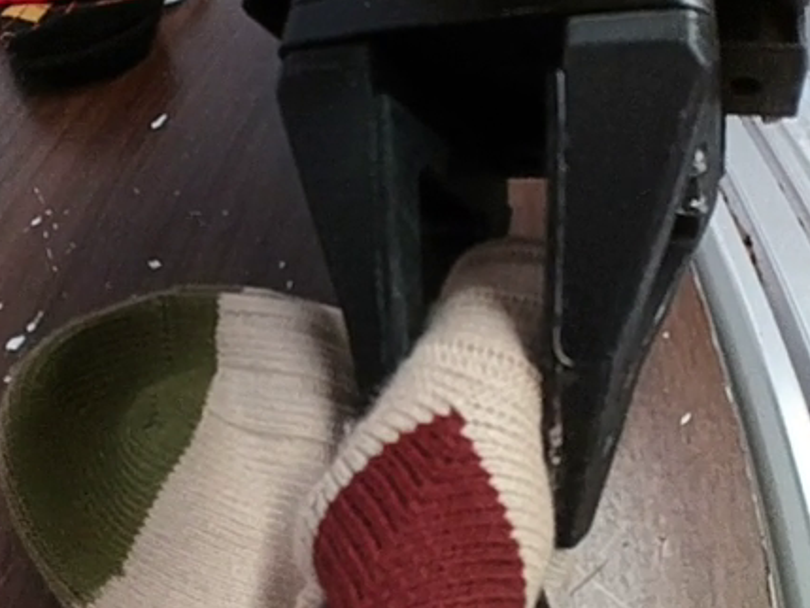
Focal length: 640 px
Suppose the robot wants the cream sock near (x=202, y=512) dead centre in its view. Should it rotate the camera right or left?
Left
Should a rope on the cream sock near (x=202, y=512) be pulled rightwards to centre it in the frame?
Yes
